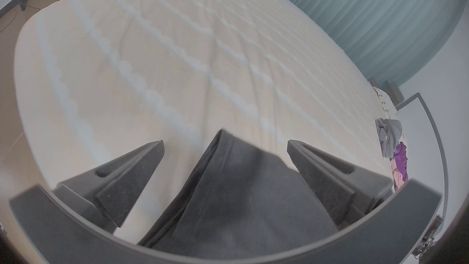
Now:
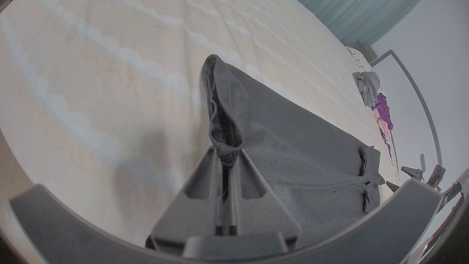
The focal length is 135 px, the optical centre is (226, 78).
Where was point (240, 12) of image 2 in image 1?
[267, 55]
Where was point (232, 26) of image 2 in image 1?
[256, 73]
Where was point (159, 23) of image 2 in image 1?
[186, 67]
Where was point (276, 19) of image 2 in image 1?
[303, 62]
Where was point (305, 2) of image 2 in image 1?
[336, 37]
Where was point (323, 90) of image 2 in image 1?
[338, 144]
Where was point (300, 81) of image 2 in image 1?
[315, 136]
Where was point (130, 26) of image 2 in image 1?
[159, 67]
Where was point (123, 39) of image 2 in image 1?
[151, 81]
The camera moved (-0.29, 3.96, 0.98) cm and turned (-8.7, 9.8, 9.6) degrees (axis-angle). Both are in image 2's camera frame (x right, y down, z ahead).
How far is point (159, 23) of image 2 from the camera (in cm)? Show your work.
Same point in image 1: (186, 67)
Lens distortion: too large to triangulate
Depth ≈ 15.1 cm
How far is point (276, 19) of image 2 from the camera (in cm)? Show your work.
Same point in image 1: (303, 62)
Lens distortion: too large to triangulate
Depth ≈ 35.8 cm
